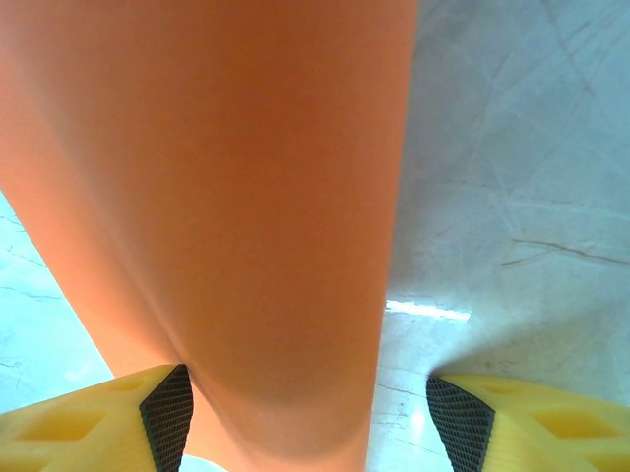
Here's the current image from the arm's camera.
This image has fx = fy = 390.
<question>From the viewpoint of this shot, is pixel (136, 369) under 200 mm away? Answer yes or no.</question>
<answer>yes</answer>
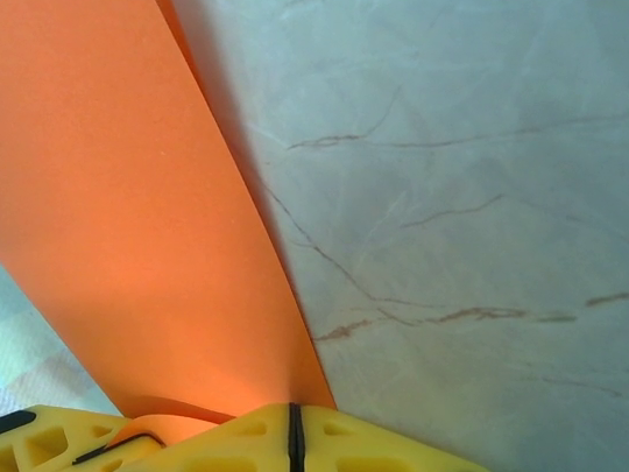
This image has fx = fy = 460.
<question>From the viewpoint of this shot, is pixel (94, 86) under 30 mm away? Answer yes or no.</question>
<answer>no</answer>
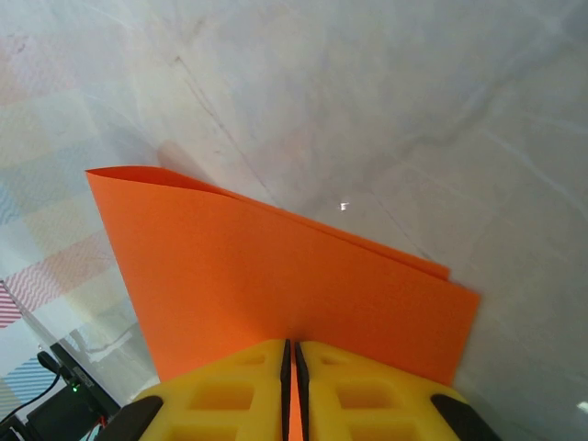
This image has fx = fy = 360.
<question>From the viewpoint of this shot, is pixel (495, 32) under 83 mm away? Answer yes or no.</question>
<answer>yes</answer>
